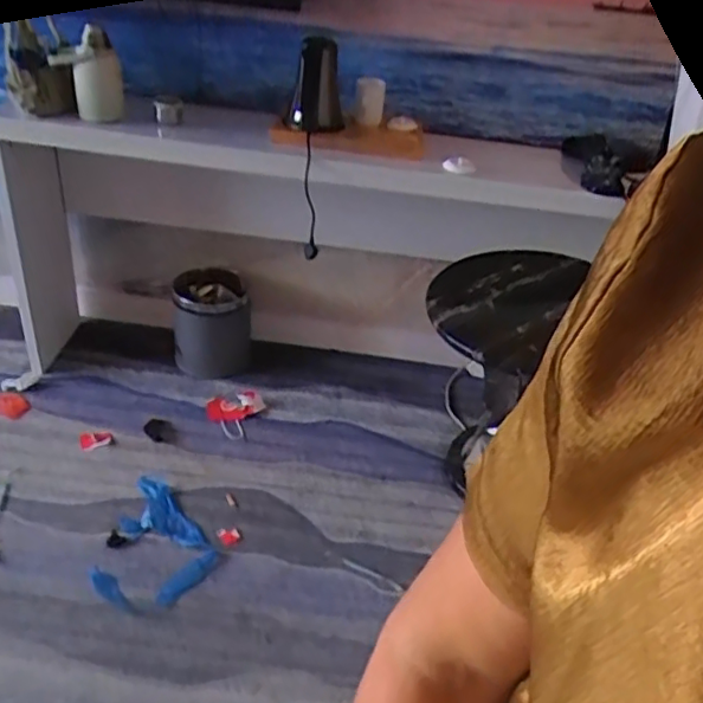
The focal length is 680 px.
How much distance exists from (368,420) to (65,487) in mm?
828

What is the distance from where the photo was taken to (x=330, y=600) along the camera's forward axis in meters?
1.469

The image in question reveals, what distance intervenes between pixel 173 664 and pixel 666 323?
52.61 inches

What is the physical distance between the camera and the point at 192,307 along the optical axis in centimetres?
195.0

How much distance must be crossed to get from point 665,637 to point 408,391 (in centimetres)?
195.2

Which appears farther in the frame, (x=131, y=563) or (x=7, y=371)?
(x=7, y=371)

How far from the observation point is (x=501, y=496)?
1.046 feet

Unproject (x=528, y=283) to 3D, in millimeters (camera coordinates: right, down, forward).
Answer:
(418, -161, 1613)

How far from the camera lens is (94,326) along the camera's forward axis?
220.8cm

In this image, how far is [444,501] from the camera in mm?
1709

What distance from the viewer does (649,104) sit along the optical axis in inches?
71.23

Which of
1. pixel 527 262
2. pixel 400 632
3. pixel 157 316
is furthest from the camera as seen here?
pixel 157 316

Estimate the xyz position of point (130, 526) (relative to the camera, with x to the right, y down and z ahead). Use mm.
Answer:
(-500, 395, 1547)

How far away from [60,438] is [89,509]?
258 mm

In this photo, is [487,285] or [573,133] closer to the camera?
[487,285]

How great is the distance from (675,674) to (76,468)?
171.6cm

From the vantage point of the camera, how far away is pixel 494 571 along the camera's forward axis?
0.326m

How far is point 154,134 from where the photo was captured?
5.489ft

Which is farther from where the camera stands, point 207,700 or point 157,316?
point 157,316

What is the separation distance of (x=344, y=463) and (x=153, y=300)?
84.6cm

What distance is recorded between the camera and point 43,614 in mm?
1378

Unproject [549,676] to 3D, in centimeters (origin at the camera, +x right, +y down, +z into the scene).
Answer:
(7.0, 11.5, 24.3)

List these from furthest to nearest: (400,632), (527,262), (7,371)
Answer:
(7,371)
(527,262)
(400,632)
